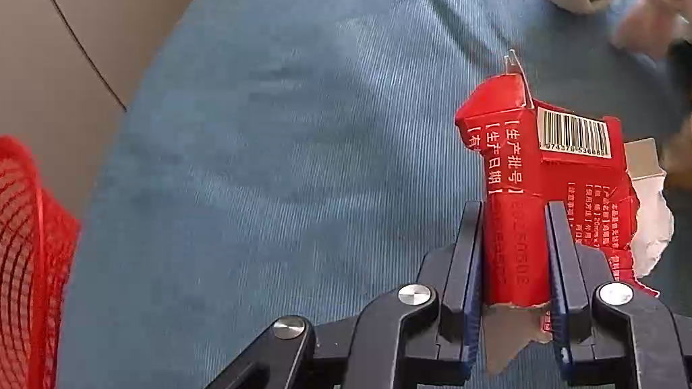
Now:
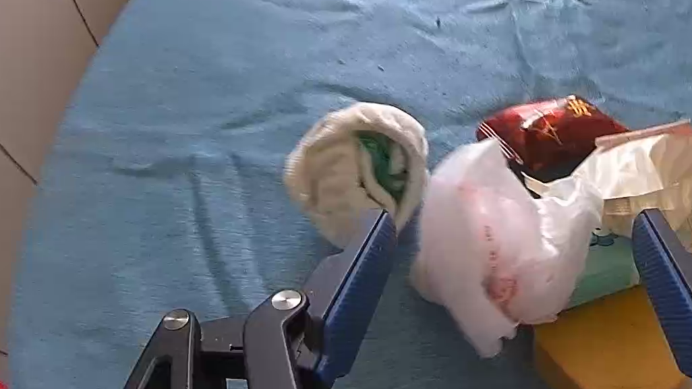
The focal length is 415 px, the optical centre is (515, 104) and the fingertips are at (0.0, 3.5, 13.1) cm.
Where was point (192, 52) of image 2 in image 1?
out of view
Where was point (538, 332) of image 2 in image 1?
out of view
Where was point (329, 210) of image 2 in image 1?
out of view
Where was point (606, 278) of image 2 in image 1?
out of view
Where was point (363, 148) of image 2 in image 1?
out of view
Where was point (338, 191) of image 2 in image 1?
out of view
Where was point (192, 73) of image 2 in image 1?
out of view
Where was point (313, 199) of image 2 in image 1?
out of view
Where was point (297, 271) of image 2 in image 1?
[526, 25]
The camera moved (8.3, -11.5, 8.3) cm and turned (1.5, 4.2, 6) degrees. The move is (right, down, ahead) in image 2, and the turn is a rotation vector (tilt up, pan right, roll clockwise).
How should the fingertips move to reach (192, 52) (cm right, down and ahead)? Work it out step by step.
Same point in image 1: out of view, so can't triangulate
Estimated depth ≈ 22.2 cm
Right of the camera ≈ -22.4 cm
Down from the camera ≈ -3.6 cm
From the fingertips = (right, down, depth) − fingertips = (-22.4, -3.6, 22.2) − (0.0, 3.5, 13.1) = (-22.4, -7.1, 9.1) cm
Between the fingers? no
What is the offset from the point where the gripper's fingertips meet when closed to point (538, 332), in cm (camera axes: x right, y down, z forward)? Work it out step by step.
Same point in image 1: out of view, so can't triangulate
Estimated depth ≈ 13.7 cm
Right of the camera ≈ 0.9 cm
Down from the camera ≈ 8.5 cm
From the fingertips = (right, down, depth) − fingertips = (0.9, 8.5, 13.7) − (0.0, 3.5, 13.1) = (0.9, 5.0, 0.6) cm
Between the fingers? no
